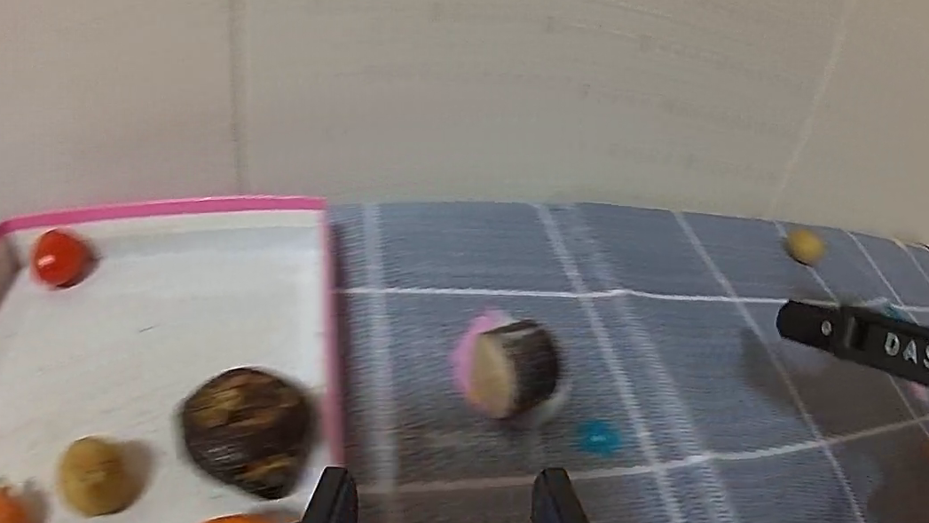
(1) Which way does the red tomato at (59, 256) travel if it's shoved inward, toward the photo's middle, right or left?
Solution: Right
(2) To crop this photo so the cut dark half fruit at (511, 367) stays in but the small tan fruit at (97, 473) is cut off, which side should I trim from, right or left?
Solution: Left
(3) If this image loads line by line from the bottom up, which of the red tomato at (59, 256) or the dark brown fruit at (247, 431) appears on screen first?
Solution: The dark brown fruit
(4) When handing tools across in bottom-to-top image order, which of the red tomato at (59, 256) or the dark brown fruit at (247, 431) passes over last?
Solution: The red tomato
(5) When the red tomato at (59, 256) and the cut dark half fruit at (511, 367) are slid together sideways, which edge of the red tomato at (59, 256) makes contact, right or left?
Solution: Right
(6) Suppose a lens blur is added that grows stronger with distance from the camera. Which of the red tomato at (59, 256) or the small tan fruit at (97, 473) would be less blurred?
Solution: The small tan fruit
